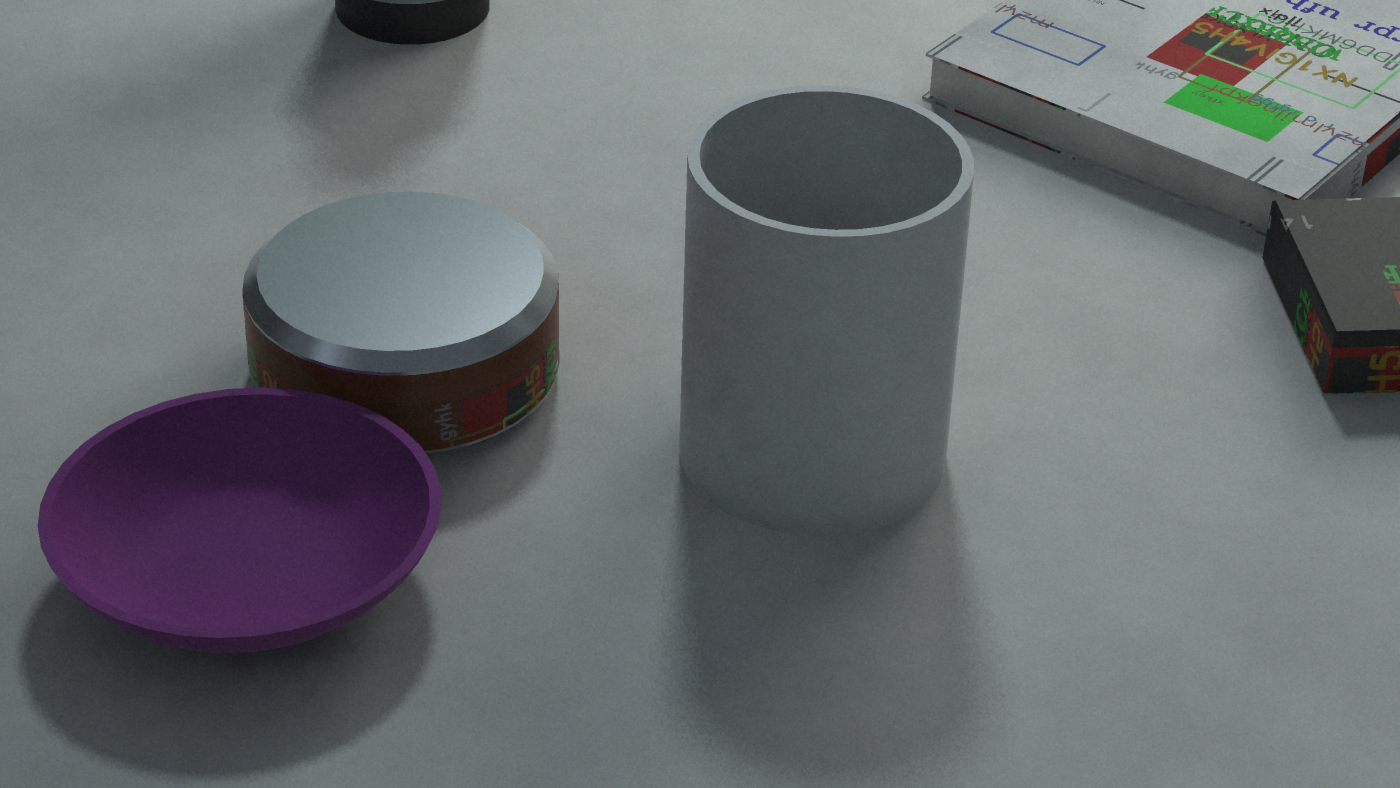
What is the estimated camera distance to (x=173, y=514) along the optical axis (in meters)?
0.730

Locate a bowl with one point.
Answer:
(240, 518)

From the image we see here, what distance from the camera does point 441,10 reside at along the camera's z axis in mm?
933

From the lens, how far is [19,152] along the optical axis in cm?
87.7

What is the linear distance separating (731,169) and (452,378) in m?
0.090

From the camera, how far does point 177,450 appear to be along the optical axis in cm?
73.8

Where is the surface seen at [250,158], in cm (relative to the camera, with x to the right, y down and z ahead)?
(-13.8, -7.2, 87.8)

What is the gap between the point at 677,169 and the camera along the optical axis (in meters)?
0.879

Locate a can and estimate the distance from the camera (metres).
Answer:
[408, 314], 0.752 metres

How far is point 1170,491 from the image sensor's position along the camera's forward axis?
0.756 meters

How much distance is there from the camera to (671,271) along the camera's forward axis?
834 mm

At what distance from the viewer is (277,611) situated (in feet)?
2.302

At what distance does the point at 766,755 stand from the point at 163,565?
0.530 ft

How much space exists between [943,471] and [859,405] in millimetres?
54

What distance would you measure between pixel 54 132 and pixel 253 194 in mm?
74

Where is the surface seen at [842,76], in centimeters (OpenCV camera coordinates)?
(4.6, -10.3, 92.8)

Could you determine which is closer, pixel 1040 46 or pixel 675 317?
pixel 675 317

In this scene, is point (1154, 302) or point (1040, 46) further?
point (1040, 46)

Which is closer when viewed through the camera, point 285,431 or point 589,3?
point 285,431
